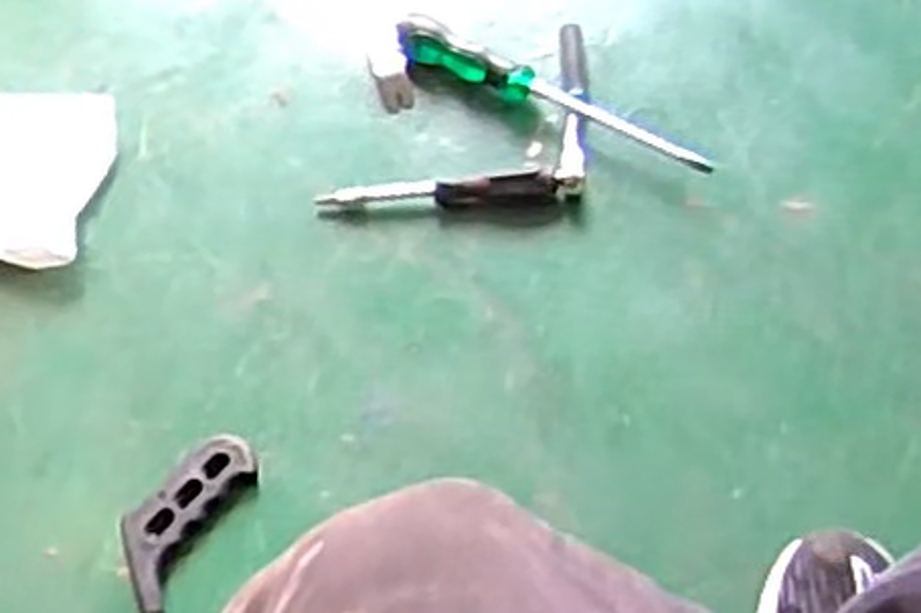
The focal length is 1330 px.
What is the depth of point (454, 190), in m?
0.961
